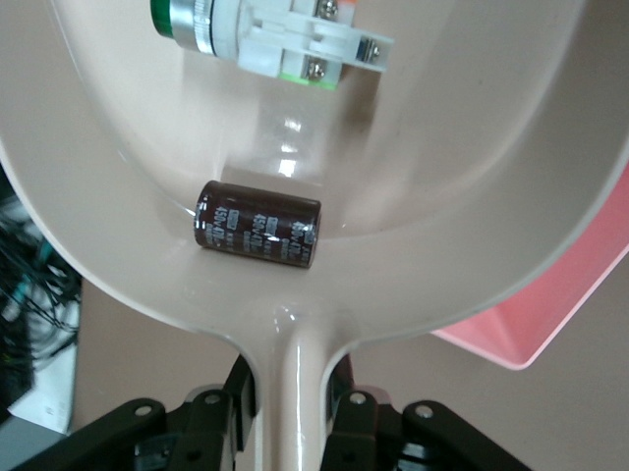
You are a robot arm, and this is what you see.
What is the distance between the bin at (551,313) and the point at (82,210), measured point to point?
A. 14 inches
B. 31 inches
C. 67 inches
A. 14 inches

So how far is the dustpan at (471,196) from the point at (302,248)?
A. 5 inches
B. 1 inch
C. 3 inches
D. 2 inches
C. 3 inches

What's the camera depth reading for the point at (391,321)?
A. 4 inches
B. 6 inches
B. 6 inches

